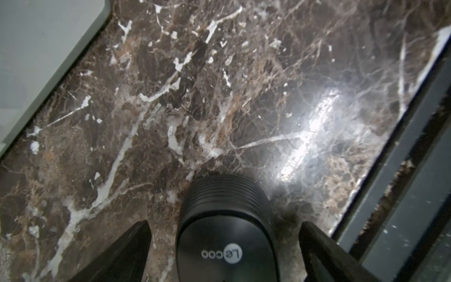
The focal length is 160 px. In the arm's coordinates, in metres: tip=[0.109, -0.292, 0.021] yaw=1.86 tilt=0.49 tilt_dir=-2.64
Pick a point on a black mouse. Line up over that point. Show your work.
Black mouse: pixel (227, 234)
Going straight down, the gripper lands at: (223, 230)
Gap right in the picture ~ 0.004 m
Gap up in the picture ~ 0.006 m (as if seen from straight overhead; perspective puts the point's pixel below the landing spot)
Picture right, in the arm's axes = (cos(yaw), sin(yaw)) = (cos(1.86), sin(1.86)) = (-0.285, 0.958)
Picture up, in the arm's axes = (-sin(yaw), cos(yaw)) = (-0.958, -0.285)
Move = gap right * picture right + gap up * picture up = 0.004 * (-0.285, 0.958) + 0.006 * (-0.958, -0.285) = (-0.007, 0.002) m
New position = tip + move = (0.109, -0.292) + (-0.007, 0.002) = (0.102, -0.290) m
Distance to move = sqrt((-0.007)**2 + 0.002**2) = 0.007 m
Lined up already (within 0.02 m)? 0.007 < 0.02, so yes
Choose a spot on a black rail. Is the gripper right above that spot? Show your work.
Black rail: pixel (402, 195)
Going straight down, the gripper lands at: (223, 230)
Gap right in the picture ~ 0.109 m
Gap up in the picture ~ 0.018 m
Picture right, in the arm's axes = (cos(yaw), sin(yaw)) = (cos(1.86), sin(1.86)) = (-0.285, 0.958)
Picture up, in the arm's axes = (-sin(yaw), cos(yaw)) = (-0.958, -0.285)
Move = gap right * picture right + gap up * picture up = 0.109 * (-0.285, 0.958) + 0.018 * (-0.958, -0.285) = (-0.048, 0.099) m
New position = tip + move = (0.109, -0.292) + (-0.048, 0.099) = (0.061, -0.193) m
Distance to move = sqrt((-0.048)**2 + 0.099**2) = 0.110 m
Lined up (within 0.02 m)? 0.110 >= 0.02, so no
